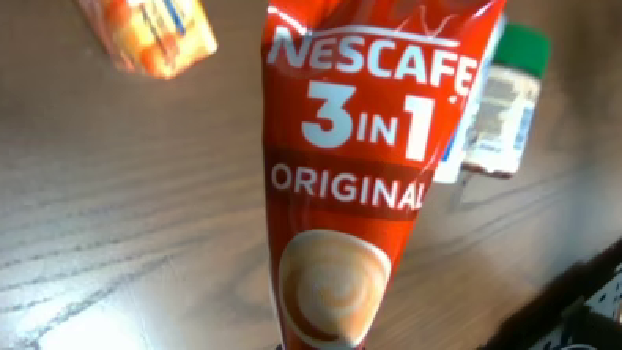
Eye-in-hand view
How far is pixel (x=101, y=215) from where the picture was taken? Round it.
In this image, the depth of pixel (x=101, y=215) is roughly 0.22 meters.
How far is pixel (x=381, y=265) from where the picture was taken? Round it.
In this image, the depth of pixel (x=381, y=265) is roughly 0.07 meters.
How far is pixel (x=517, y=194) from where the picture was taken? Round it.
In this image, the depth of pixel (x=517, y=194) is roughly 0.44 meters.
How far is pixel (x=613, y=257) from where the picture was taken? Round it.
In this image, the depth of pixel (x=613, y=257) is roughly 0.59 meters.
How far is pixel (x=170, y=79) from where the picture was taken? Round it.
In this image, the depth of pixel (x=170, y=79) is roughly 0.23 meters.
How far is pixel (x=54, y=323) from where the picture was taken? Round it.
In this image, the depth of pixel (x=54, y=323) is roughly 0.22 meters.
